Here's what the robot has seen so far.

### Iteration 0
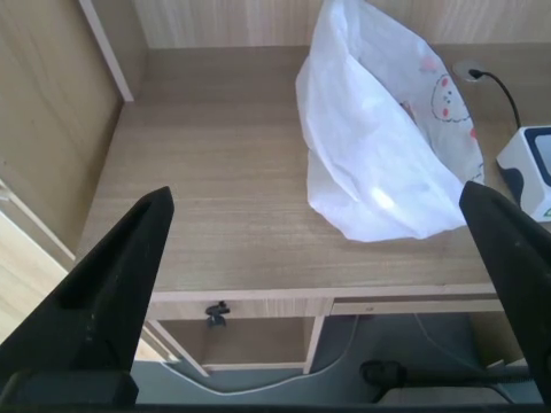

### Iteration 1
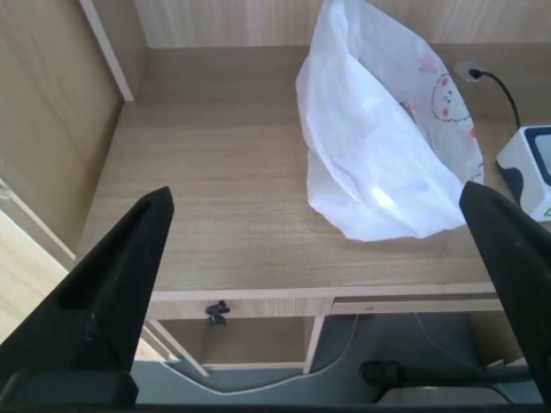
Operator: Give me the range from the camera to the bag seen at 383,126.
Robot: Roughly 39.5 centimeters.
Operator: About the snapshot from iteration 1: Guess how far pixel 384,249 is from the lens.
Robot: It's 44.1 centimeters away.
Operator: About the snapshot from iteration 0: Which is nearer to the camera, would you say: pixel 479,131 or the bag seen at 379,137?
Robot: The bag seen at 379,137, by the look of it.
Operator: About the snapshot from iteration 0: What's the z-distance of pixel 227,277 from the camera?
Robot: 42.3 centimeters.
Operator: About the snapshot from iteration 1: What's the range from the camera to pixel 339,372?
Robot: Around 99.2 centimeters.
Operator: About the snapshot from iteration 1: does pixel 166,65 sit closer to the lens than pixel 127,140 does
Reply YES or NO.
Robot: NO
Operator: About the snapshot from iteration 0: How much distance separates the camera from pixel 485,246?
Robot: 11.3 centimeters, roughly.
